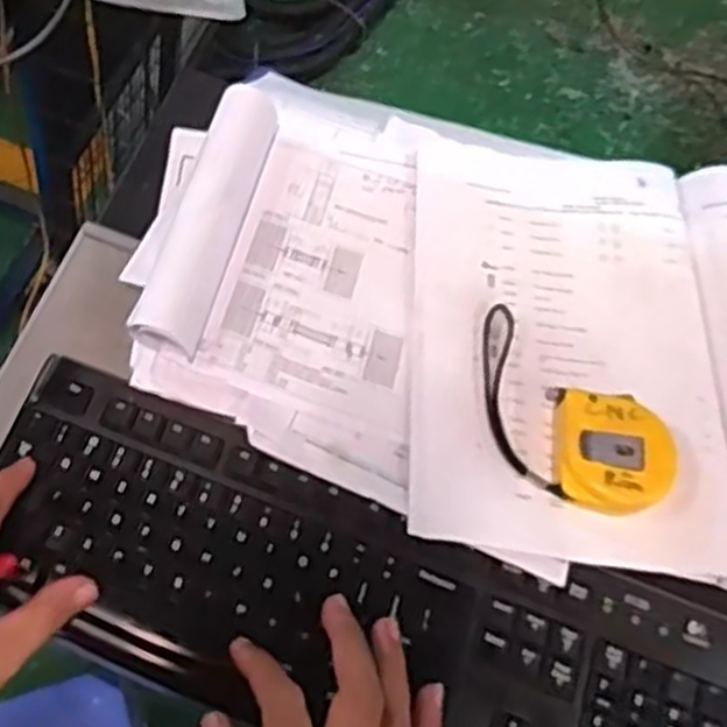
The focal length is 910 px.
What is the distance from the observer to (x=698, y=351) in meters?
0.655

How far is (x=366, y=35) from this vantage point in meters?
2.362

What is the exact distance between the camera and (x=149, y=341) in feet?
1.847

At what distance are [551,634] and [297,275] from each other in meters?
0.268

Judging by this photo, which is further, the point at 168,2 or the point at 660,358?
the point at 168,2

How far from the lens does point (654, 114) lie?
2.482 metres

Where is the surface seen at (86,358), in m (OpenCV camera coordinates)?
(-0.183, -0.004, 0.578)

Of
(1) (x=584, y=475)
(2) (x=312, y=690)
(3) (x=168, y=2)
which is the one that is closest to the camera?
(2) (x=312, y=690)

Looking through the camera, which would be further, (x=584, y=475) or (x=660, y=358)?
(x=660, y=358)

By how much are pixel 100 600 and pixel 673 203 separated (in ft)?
1.622

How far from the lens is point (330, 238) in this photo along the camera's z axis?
2.132 feet

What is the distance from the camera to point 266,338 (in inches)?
23.53

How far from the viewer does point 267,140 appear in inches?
26.10

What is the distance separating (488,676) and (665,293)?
29.2cm

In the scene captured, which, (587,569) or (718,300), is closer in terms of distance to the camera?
(587,569)

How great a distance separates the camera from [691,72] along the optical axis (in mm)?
2570

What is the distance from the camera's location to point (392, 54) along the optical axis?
2358 mm

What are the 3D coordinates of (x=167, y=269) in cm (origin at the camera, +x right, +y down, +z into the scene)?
(-12.8, -6.1, 57.3)

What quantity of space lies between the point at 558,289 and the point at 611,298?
35 mm

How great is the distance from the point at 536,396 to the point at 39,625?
0.342 metres

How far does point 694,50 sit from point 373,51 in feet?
3.126

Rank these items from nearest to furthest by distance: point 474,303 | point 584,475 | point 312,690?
point 312,690, point 584,475, point 474,303

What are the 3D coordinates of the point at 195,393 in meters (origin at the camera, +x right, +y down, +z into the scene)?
(-0.109, 0.018, 0.572)
